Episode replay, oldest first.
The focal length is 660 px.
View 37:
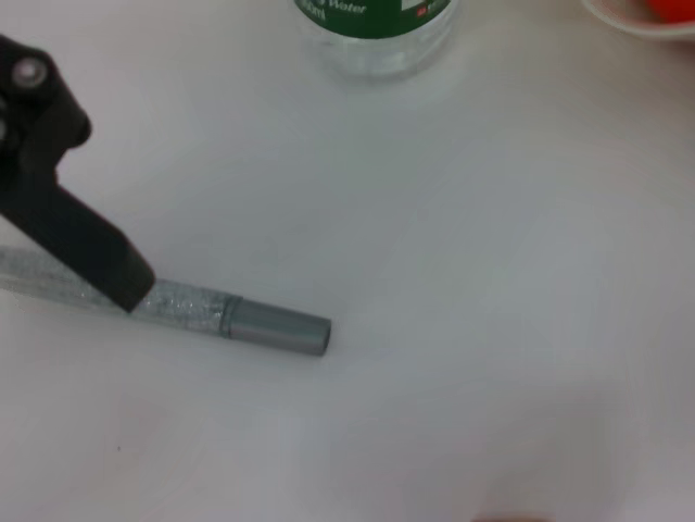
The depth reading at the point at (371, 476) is 20.1 cm.
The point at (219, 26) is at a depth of 24.6 cm.
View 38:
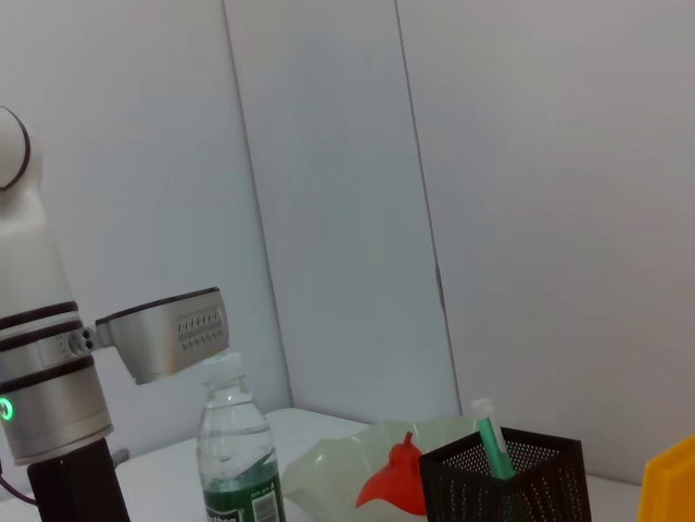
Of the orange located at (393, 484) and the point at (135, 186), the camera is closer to the orange located at (393, 484).
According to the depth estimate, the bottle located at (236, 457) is 49.2 cm from the camera.
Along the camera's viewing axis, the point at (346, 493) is 61.2 cm out.
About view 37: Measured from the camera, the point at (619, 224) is 21.7 cm away.
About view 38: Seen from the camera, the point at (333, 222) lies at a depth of 88.4 cm.
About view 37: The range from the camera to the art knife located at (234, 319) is 20.2 cm.
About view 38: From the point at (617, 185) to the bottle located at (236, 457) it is 37.2 cm.
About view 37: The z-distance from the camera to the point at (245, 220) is 22.5 cm.
